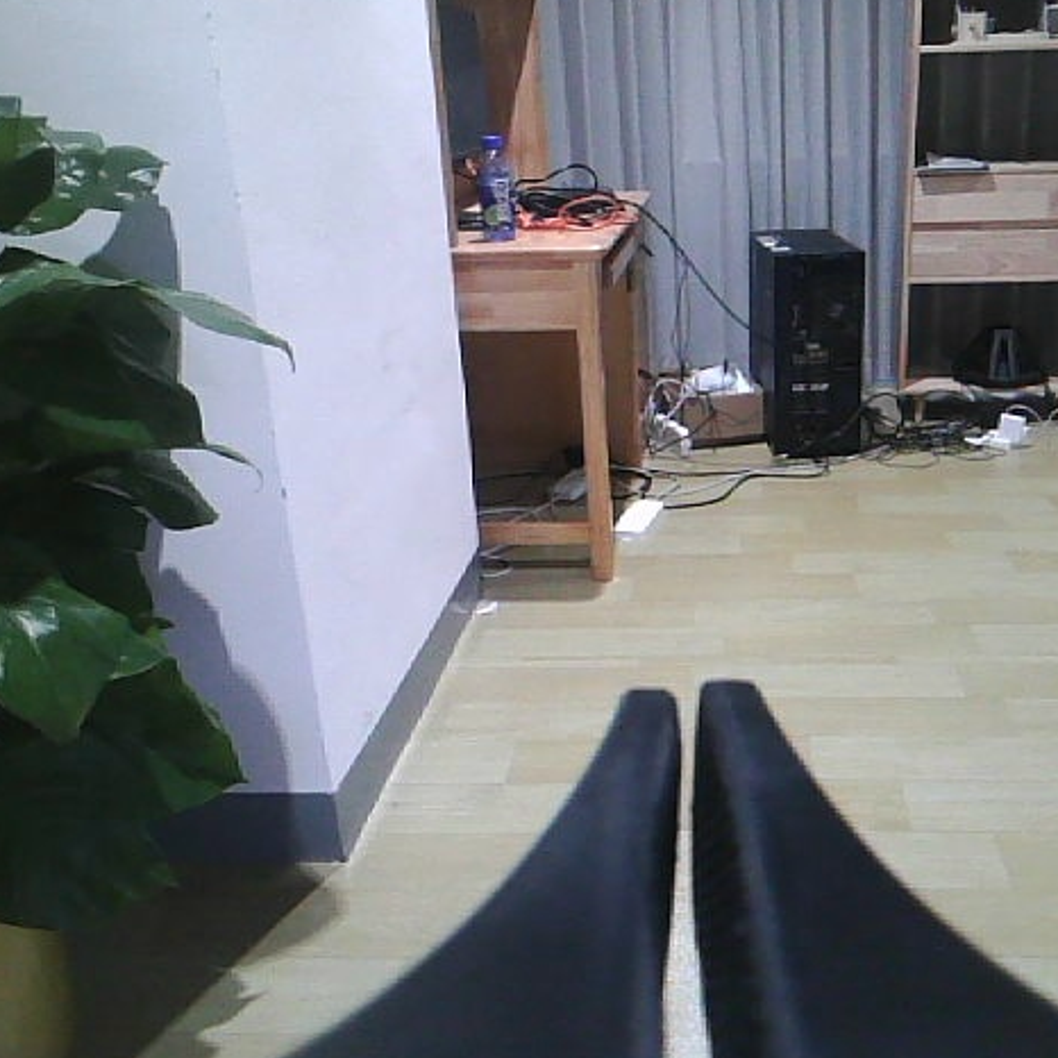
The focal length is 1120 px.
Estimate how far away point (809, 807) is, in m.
0.089
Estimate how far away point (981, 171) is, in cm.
331.9
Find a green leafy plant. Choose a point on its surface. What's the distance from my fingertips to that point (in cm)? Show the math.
Where the fingertips would meet: pixel (690, 762), depth ≈ 12.0 cm
Green leafy plant: pixel (78, 507), depth ≈ 107.9 cm
Ahead = object depth - fingertip depth = 107.9 - 12.0 = 95.9 cm
Right of the fingertips ≈ -58.1 cm
Down from the fingertips ≈ -0.6 cm
Distance = sqrt(ahead^2 + right^2 + down^2) = sqrt(95.9^2 + (-58.1)^2 + (-0.6)^2) = 112.1 cm
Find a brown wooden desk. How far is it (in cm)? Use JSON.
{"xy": [543, 282], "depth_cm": 231.5}
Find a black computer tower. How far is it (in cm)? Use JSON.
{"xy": [809, 339], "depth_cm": 318.3}
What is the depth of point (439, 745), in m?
1.698
